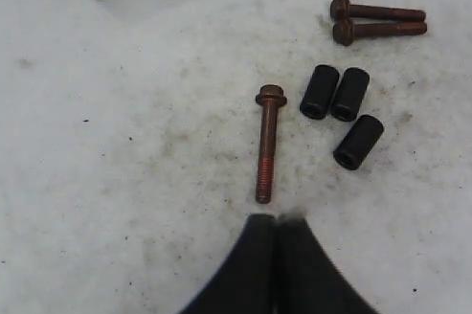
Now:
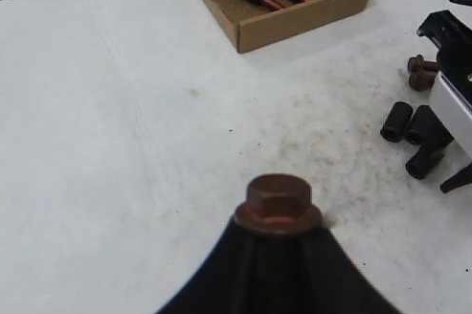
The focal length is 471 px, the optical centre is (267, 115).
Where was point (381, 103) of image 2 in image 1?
[299, 66]
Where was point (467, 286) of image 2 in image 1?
[414, 312]
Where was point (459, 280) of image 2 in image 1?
[403, 304]
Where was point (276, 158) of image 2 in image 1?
[157, 158]
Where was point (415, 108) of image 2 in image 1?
[341, 71]
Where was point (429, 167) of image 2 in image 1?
[363, 153]
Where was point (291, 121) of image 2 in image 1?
[177, 99]
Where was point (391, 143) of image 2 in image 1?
[313, 121]
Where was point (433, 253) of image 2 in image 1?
[371, 271]
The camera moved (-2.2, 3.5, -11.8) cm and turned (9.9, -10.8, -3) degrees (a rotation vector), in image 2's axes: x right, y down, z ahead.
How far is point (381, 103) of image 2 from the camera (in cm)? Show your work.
Same point in image 1: (299, 66)
Lens distortion: small
Without the rotation = (299, 66) rotated by (-9.9, 10.8, 3) degrees = (391, 152)
Disparity in y = 152 − 103 = 49 px
Pixels from centre = 152 − 115 = 37 px
Depth = (focal length × move down − pixels from centre × move ahead) ÷ disparity = (471 × 3.5 − 37 × (-11.8)) ÷ 49 = (1648.5 − (-436.6)) ÷ 49 = 2085.1 ÷ 49 = 42.6 cm
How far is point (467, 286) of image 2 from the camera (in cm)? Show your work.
Same point in image 1: (414, 312)
Lens distortion: small
Without the rotation = (414, 312) rotated by (-9.9, 10.8, 3) degrees = (525, 451)
Disparity in y = 451 − 286 = 165 px
Pixels from centre = 451 − 115 = 336 px
Depth = (focal length × move down − pixels from centre × move ahead) ÷ disparity = (471 × 3.5 − 336 × (-11.8)) ÷ 165 = (1648.5 − (-3964.8)) ÷ 165 = 5613.3 ÷ 165 = 34.0 cm
